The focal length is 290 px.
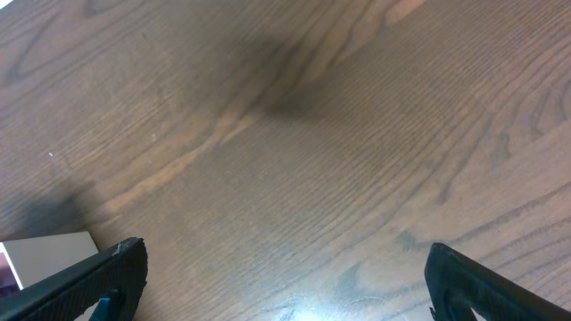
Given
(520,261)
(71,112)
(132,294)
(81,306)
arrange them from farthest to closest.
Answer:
(71,112) > (520,261) > (132,294) > (81,306)

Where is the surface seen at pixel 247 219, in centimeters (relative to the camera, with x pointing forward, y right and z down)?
(30.5, -3.7, 6.4)

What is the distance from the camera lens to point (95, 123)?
1.137ft

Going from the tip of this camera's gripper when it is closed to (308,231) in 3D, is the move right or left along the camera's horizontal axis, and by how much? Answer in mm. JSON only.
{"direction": "right", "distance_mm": 26}

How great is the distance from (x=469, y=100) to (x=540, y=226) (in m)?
0.14

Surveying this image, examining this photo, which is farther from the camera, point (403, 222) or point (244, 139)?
point (244, 139)

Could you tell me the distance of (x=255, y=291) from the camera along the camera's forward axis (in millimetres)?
293

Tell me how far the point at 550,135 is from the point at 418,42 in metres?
0.15

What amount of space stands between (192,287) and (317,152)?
0.19m

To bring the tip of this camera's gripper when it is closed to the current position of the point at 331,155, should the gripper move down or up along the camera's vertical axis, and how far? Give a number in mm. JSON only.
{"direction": "up", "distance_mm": 39}

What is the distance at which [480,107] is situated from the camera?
0.949 ft

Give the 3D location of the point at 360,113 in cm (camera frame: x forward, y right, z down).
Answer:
(30.5, 8.2, -4.8)

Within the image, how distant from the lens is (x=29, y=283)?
234mm

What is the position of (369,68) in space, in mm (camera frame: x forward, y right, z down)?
(311, 94, -98)

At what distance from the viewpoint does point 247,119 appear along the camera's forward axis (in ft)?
1.05

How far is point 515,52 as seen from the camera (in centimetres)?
29.3

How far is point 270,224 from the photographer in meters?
0.30

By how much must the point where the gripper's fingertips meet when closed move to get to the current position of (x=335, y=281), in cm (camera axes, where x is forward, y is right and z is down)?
(18.9, 5.2, 8.5)

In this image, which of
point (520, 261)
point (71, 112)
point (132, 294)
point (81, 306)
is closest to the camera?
point (81, 306)

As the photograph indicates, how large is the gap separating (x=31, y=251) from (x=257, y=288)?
0.672 ft

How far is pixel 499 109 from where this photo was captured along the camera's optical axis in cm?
28.6

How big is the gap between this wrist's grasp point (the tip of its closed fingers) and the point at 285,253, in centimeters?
20.9

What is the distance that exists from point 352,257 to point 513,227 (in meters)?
0.15

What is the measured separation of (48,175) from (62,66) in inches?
5.49

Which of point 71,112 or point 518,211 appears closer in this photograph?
point 518,211

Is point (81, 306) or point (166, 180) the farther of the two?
point (166, 180)

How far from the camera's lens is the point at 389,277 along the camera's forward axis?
278 millimetres
